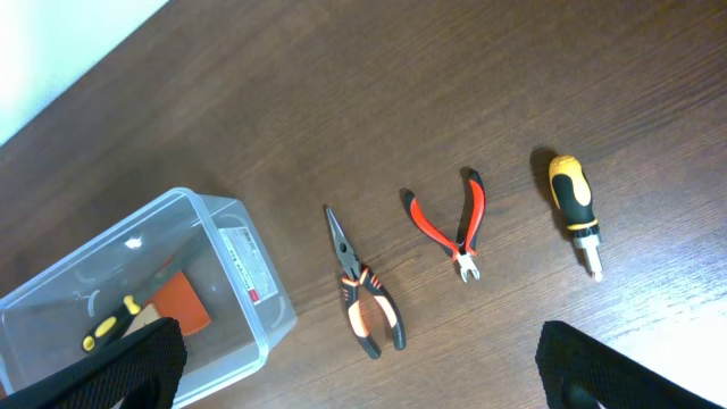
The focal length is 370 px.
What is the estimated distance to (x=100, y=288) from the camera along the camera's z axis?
48.7 cm

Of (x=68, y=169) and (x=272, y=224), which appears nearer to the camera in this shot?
(x=272, y=224)

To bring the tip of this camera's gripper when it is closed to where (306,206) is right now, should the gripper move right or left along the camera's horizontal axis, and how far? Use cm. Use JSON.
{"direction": "left", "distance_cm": 6.0}

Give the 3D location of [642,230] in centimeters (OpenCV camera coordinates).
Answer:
(25.9, 2.5, 33.5)

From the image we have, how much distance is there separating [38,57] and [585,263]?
0.653m

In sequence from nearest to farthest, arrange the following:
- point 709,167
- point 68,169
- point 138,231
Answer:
point 709,167
point 138,231
point 68,169

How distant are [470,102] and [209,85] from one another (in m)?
0.306

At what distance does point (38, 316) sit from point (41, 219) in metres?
0.140

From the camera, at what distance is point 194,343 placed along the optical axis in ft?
1.487

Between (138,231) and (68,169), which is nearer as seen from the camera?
(138,231)

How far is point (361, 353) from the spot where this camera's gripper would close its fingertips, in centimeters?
33.4

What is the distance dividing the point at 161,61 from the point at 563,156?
1.552 ft

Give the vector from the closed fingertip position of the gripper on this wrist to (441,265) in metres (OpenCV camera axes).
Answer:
(0.084, 0.029, 0.286)

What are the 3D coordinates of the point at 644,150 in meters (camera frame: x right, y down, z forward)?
(0.260, -0.048, 0.334)

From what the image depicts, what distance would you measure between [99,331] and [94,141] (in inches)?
9.70

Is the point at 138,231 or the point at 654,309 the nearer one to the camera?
the point at 654,309

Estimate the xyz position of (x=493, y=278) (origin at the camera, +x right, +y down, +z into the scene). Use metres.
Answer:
(0.134, 0.076, 0.368)

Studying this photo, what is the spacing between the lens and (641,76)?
334 millimetres

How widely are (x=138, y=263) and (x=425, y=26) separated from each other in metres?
0.449

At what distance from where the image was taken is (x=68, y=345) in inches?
18.52

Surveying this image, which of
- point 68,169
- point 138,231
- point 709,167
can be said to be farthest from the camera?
point 68,169

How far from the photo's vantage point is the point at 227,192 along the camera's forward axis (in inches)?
17.34

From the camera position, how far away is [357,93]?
15.73 inches

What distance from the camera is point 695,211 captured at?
325 mm

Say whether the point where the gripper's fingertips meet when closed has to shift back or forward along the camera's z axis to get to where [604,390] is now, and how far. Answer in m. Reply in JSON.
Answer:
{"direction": "back", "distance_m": 0.025}

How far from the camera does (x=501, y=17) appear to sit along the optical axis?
362 millimetres

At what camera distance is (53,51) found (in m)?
0.445
